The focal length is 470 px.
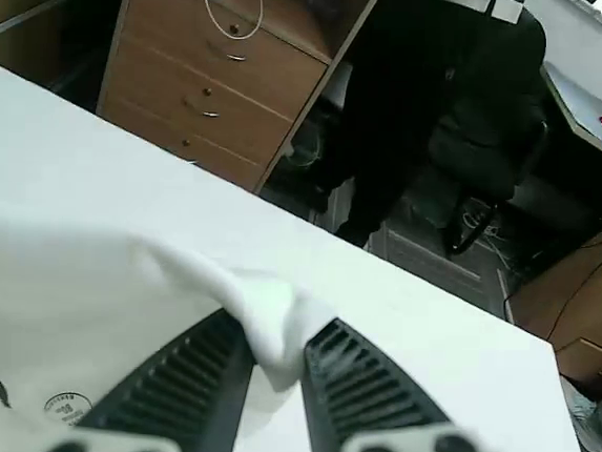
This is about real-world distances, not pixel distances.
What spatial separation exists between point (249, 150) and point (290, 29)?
1.317 ft

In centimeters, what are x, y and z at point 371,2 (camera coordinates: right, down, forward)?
(19.3, -61.2, 131.2)

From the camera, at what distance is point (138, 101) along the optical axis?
151.0cm

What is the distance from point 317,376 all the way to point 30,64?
1.812m

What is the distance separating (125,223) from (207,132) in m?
1.157

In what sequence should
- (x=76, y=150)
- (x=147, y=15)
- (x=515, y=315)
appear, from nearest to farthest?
1. (x=76, y=150)
2. (x=147, y=15)
3. (x=515, y=315)

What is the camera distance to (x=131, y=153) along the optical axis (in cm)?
52.2

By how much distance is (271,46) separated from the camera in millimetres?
1377

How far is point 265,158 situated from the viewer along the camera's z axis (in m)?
1.606

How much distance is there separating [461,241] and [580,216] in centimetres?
62.0

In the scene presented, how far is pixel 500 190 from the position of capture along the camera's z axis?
1691mm

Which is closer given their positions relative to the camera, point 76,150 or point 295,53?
point 76,150

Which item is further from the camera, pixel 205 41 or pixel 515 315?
pixel 515 315

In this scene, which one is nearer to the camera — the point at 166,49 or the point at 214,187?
the point at 214,187

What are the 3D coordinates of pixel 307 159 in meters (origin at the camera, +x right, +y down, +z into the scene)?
(0.025, -0.264, 1.872)

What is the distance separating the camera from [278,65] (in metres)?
1.411

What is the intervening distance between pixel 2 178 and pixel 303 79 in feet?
3.667

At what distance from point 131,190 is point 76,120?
112 millimetres

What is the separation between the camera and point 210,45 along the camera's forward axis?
4.539 feet

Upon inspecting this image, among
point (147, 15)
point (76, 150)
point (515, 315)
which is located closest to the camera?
point (76, 150)

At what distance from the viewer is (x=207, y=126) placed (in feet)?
5.078

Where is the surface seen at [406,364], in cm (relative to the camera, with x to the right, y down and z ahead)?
(10.9, 14.3, 48.9)

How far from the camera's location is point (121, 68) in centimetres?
144.7
